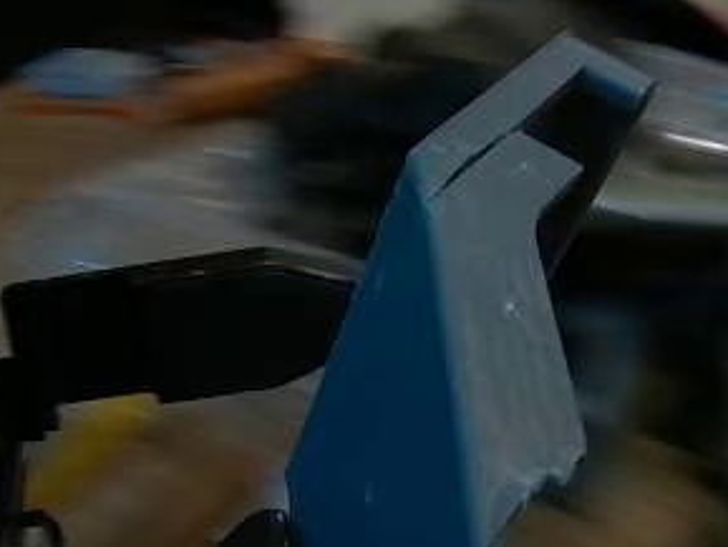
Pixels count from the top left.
Euclidean distance the point at 419,465 to the blue wedge located at 449,429 = 0.6 cm
the point at 235,286 observed depth = 16.6 cm
depth order the blue wedge located at 449,429 vs the point at 704,452 - farther = The point at 704,452
more distant: the point at 343,165 or the point at 477,482 = The point at 343,165
the point at 477,505 depth from viewpoint = 6.5 cm
